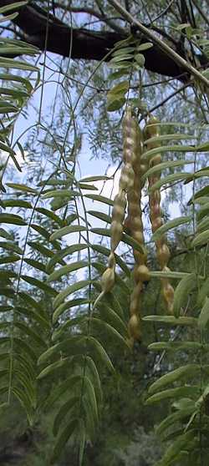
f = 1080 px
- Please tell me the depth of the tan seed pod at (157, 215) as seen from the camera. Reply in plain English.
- That's 80.0 cm.
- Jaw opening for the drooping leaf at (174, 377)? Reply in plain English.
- It measures about 0.8 cm.
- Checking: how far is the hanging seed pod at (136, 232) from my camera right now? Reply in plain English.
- Maybe 76.4 cm.
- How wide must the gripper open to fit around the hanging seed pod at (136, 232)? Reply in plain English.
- Close to 1.0 cm.
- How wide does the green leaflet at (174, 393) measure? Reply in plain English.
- Best guess: 0.7 cm.
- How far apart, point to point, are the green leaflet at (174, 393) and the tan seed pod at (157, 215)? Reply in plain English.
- Best guess: 13.4 cm.
